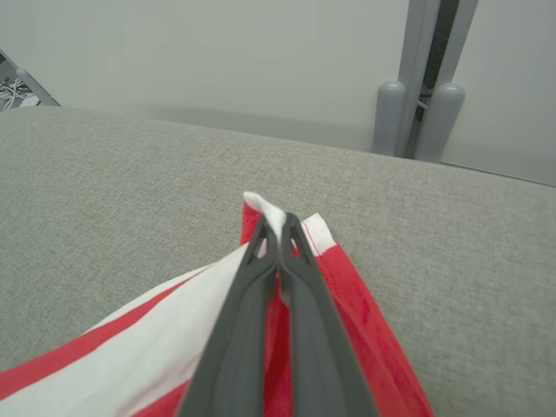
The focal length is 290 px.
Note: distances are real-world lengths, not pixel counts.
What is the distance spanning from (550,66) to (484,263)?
335mm

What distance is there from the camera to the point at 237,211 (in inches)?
7.34

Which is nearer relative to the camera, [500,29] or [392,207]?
[392,207]

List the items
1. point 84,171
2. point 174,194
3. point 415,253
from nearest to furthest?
point 415,253 < point 174,194 < point 84,171

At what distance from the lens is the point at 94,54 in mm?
597

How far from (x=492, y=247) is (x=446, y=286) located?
0.037m

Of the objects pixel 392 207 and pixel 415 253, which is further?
pixel 392 207

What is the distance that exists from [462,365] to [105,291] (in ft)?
0.615

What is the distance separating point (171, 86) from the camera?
590 mm

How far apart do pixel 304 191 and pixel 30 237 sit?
7.93 inches

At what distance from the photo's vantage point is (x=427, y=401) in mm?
110

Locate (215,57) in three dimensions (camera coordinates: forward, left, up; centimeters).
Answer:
(48.1, 10.8, 26.1)

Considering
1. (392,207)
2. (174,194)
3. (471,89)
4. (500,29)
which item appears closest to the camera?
(392,207)

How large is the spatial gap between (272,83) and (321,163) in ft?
1.084

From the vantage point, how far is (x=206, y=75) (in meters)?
0.524

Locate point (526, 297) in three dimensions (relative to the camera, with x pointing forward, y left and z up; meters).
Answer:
(0.129, -0.118, -0.042)

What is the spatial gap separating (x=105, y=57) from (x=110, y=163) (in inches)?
19.85

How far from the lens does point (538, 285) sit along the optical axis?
0.432 feet

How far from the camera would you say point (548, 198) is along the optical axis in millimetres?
164

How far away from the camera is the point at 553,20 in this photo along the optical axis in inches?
10.84

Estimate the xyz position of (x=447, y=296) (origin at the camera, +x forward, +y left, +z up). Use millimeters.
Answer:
(135, -83, -43)

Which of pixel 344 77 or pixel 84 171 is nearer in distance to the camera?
pixel 84 171

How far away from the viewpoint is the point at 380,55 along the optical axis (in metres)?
0.375
